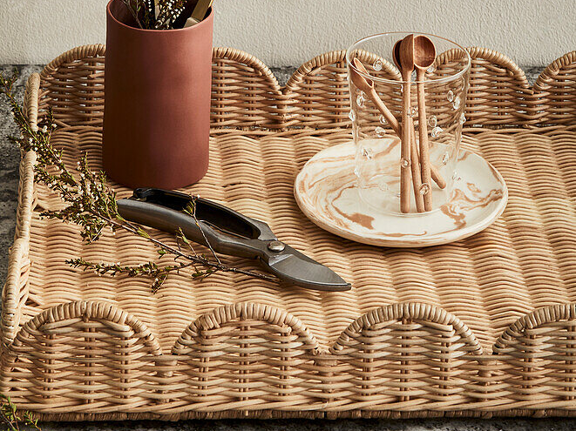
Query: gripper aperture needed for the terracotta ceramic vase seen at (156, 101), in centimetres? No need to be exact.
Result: 8 centimetres
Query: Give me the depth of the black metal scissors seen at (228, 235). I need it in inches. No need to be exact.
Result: 41 inches
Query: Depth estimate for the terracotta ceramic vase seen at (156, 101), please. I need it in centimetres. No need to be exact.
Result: 108 centimetres
